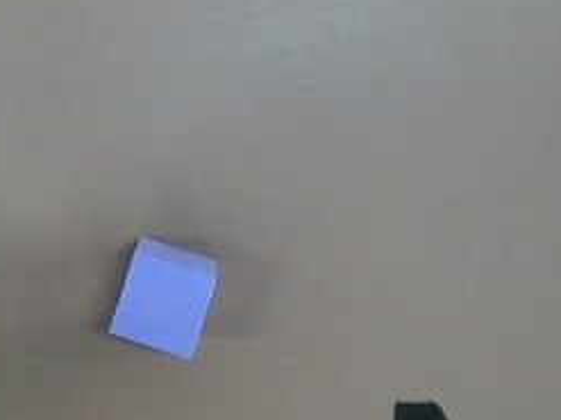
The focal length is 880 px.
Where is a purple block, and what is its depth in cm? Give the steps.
Pixel: (166, 300)
Edge pixels: (125, 285), (205, 310)
Apparent span = sqrt((205 - 125)^2 + (310 - 285)^2) = 84 px
True span: about 5.7 cm
Depth = focal length * true span / apparent span = 880 * 5.7 / 84 = 59.7 cm
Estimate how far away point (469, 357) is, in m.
0.65
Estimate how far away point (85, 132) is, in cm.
65.6
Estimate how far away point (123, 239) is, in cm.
65.6
